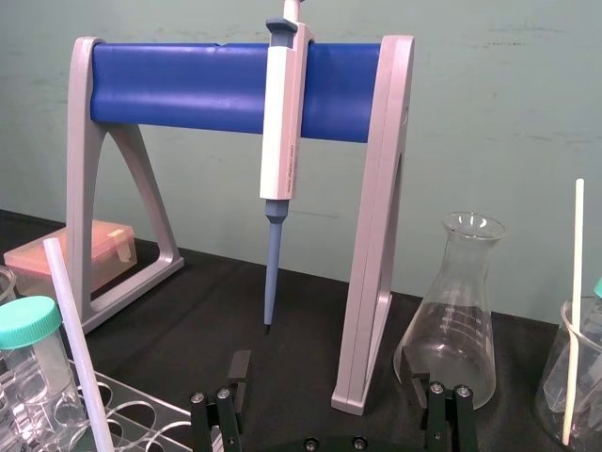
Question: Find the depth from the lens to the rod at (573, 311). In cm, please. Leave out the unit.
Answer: 26.2

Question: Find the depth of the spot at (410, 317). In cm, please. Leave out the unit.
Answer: 40.2

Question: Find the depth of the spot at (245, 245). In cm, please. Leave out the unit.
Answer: 84.6

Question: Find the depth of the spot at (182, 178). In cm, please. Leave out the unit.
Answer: 83.7

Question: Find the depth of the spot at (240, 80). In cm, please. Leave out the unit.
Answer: 28.6

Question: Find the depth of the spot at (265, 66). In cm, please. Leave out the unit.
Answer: 27.7

